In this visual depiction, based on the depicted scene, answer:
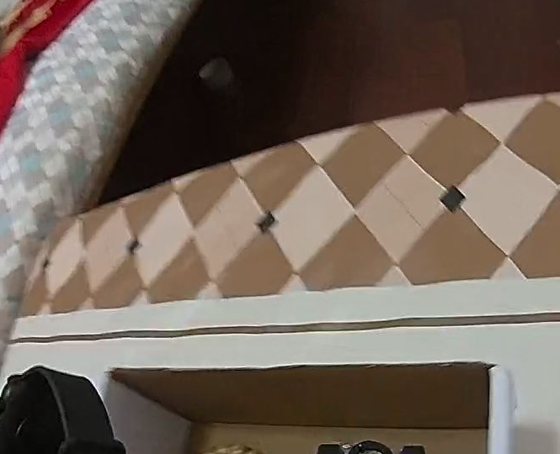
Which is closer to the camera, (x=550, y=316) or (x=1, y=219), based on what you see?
(x=550, y=316)

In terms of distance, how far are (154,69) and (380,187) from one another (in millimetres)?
600

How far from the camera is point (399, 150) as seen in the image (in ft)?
1.06

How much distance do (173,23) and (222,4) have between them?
1.05 m

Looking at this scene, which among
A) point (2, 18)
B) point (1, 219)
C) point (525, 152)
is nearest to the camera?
point (525, 152)

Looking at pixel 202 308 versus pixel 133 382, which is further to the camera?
pixel 202 308

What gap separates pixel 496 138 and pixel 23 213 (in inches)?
19.33

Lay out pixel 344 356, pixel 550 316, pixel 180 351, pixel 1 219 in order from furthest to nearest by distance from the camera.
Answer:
1. pixel 1 219
2. pixel 180 351
3. pixel 344 356
4. pixel 550 316

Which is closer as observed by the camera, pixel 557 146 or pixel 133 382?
pixel 133 382

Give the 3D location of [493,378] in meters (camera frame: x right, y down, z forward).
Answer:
(0.067, 0.047, 0.149)

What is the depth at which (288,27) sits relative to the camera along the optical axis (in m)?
1.45

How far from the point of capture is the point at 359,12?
1.34 metres

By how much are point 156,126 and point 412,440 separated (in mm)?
1340

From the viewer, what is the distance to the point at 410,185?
0.989 ft

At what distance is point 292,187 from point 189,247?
0.08 meters

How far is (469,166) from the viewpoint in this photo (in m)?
0.29

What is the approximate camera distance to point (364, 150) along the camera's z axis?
1.102 ft

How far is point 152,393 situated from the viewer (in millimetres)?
242

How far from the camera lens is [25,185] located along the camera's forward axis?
569 millimetres

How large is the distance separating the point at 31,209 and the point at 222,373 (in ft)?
1.45

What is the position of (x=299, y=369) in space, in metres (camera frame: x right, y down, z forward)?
(0.007, 0.052, 0.184)

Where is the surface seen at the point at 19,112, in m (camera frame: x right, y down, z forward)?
(-0.370, -0.175, 0.660)

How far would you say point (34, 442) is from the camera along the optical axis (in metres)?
0.15
